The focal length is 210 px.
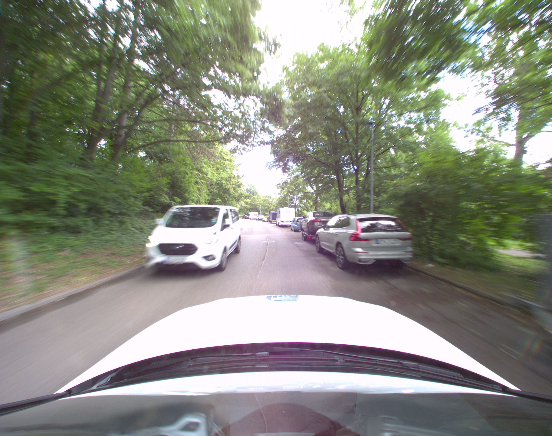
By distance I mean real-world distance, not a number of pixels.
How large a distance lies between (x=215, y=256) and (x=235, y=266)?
0.88 metres

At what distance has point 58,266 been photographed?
4972 mm

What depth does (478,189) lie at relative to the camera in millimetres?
6024

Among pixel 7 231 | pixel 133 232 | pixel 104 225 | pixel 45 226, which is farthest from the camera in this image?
pixel 133 232

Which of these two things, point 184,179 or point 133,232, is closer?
point 133,232

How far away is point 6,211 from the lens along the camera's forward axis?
4759 millimetres

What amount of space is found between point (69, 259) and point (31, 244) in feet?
2.90

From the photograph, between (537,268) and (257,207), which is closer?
(537,268)

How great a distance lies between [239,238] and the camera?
8.74 metres

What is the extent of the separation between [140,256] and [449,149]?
10.2 m

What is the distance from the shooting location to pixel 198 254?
5.65m

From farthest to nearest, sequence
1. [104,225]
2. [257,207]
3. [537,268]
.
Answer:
[257,207], [104,225], [537,268]

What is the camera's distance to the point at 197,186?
17.5 meters

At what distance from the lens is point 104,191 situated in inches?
286

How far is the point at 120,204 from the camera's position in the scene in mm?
9175

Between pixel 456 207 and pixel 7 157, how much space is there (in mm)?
12469

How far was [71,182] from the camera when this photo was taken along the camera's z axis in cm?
590

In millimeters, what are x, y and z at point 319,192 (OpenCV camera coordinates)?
(3736, -2222, 19500)

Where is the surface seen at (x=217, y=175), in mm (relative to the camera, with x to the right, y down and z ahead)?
(-7288, -4795, 24304)

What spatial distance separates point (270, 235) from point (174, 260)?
12.1 metres

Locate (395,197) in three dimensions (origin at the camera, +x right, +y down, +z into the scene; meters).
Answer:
(4.01, -0.66, 7.16)

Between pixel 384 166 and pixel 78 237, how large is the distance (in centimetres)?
1482

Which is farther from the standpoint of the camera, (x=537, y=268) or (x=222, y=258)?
(x=222, y=258)
